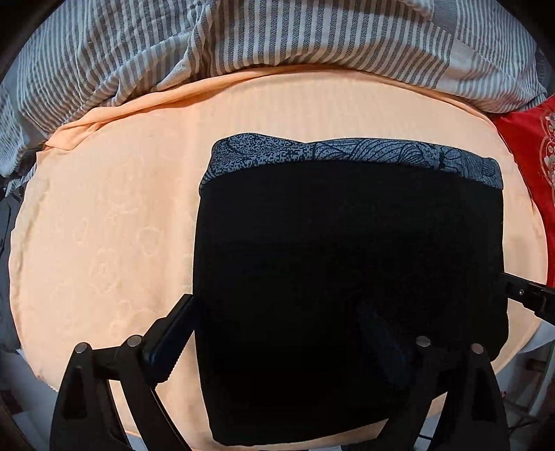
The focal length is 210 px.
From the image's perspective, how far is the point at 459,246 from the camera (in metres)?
0.099

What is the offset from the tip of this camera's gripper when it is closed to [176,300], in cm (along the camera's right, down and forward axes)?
(-9.3, 2.5, 4.4)

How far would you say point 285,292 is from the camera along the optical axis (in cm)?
10.0

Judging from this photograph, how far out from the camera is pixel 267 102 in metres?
0.227

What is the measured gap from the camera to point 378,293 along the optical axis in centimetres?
9.8

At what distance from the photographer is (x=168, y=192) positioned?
0.668 ft

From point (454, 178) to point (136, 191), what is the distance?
11.55 inches

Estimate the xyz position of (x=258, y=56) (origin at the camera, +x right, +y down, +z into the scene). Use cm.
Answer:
(-2.5, -22.3, 19.6)

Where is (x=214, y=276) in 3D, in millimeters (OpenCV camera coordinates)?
(-33, 21, 106)

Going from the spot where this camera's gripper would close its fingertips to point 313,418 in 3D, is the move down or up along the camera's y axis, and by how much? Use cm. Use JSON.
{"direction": "down", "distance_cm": 6.5}

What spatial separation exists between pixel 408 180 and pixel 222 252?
112mm

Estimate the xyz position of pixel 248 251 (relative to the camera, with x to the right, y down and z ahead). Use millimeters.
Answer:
(-15, 8, 104)

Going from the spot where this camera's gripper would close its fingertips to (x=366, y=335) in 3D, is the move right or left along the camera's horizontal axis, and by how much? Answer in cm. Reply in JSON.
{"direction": "right", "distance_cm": 4.1}

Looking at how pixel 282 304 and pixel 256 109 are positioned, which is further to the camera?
pixel 256 109

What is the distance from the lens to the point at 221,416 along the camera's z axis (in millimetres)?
89

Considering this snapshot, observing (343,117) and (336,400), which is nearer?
(336,400)

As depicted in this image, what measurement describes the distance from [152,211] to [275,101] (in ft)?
0.627

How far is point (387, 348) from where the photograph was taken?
70 millimetres

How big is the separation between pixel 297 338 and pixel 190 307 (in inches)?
2.15

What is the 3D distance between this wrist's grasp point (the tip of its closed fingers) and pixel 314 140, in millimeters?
161

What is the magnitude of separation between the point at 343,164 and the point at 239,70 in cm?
23.9

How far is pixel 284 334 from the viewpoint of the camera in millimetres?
96

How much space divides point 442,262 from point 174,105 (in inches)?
13.50

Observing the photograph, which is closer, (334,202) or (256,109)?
(334,202)

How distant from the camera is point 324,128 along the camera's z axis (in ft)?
0.695
